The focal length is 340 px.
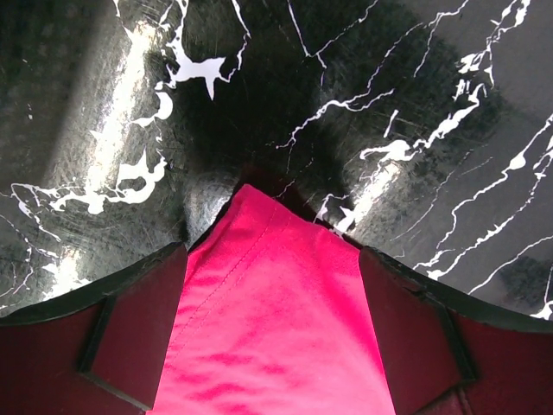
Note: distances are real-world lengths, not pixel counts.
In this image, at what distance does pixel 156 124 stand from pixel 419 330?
0.112 metres

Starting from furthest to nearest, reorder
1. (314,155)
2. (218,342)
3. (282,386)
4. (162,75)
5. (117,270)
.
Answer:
(282,386) > (218,342) > (117,270) > (314,155) > (162,75)

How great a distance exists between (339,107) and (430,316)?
0.264 ft

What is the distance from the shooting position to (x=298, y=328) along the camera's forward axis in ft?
0.621

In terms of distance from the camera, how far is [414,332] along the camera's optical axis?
0.306 feet

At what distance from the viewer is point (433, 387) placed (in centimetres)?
8.2

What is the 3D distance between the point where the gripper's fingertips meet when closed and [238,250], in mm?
16

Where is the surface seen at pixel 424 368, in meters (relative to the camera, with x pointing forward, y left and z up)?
(0.087, -0.038, -0.041)

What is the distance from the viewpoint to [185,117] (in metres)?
0.125

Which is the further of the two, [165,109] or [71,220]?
[71,220]

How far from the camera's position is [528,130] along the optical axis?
5.45 inches

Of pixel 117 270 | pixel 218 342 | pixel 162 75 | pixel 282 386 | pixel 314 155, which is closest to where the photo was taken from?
pixel 162 75

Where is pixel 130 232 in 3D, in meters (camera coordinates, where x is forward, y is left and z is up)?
(0.150, 0.066, -0.010)

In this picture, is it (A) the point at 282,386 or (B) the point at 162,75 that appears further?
(A) the point at 282,386

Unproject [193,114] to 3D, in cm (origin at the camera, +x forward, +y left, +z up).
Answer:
(12.5, 3.1, 3.6)

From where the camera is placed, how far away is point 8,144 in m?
0.125

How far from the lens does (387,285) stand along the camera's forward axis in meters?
0.116

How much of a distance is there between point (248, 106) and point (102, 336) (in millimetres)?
88

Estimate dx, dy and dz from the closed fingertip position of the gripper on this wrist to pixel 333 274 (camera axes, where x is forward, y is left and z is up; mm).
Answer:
(11, -28, -11)

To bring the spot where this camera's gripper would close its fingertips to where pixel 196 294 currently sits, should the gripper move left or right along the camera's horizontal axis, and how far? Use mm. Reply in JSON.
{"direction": "left", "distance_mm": 37}

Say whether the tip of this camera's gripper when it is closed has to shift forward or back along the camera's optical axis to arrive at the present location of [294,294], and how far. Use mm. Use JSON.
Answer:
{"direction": "forward", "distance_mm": 19}

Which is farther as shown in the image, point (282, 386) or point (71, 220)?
point (282, 386)

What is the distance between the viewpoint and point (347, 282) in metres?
0.164

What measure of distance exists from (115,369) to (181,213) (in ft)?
0.242

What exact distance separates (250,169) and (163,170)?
0.035 metres

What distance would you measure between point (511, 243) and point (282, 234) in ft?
0.402

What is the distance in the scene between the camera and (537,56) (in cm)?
12.3
